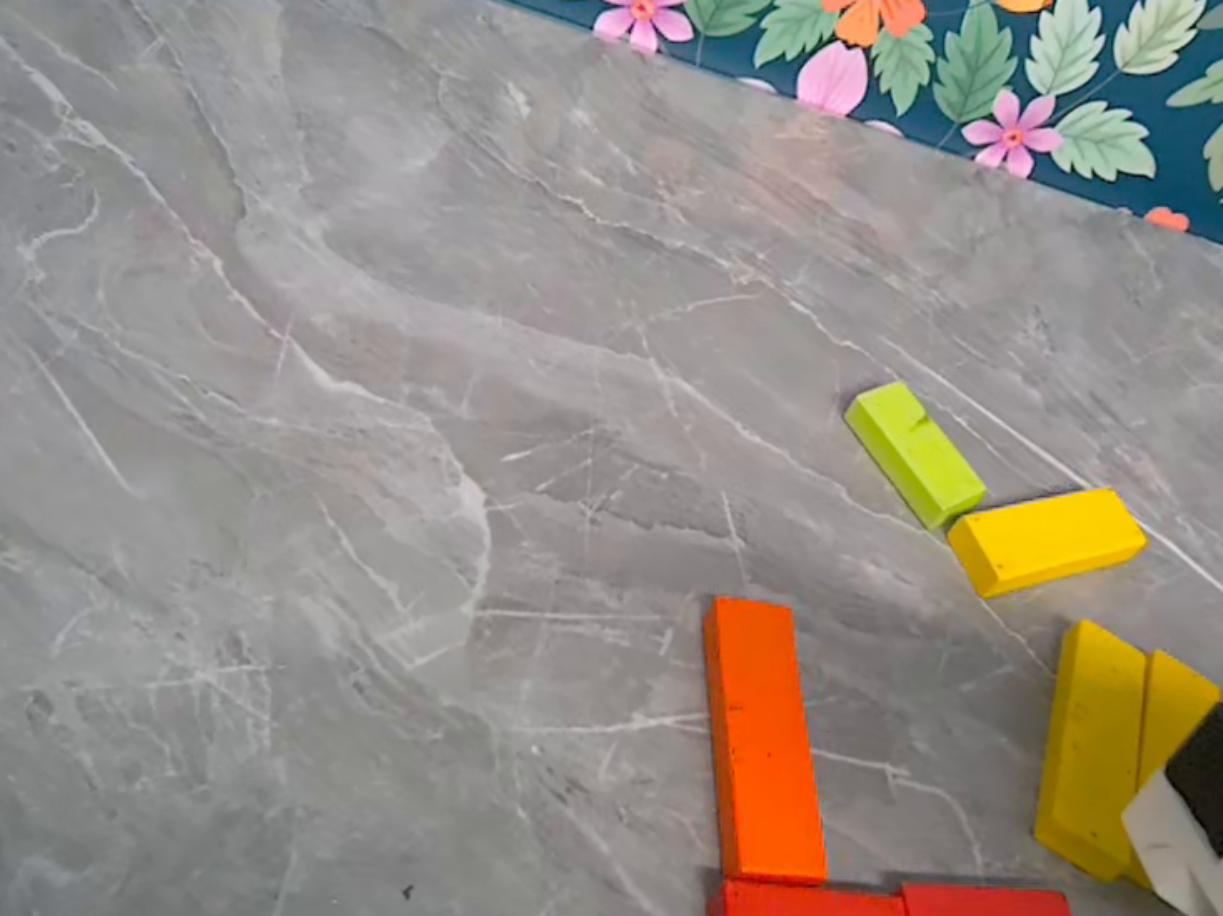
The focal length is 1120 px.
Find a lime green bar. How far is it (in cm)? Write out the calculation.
Location: (935, 481)
Edges: (867, 392), (962, 515)
Apparent span = sqrt((962 - 867)**2 + (515 - 392)**2) = 155 px
Real span ~ 6.3 cm
Depth = focal length * real span / apparent span = 1120 * 6.3 / 155 = 45.5 cm
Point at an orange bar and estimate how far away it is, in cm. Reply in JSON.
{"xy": [758, 711], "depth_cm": 36.4}
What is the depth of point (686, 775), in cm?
35.6
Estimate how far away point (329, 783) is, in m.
0.316
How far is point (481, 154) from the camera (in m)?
0.515
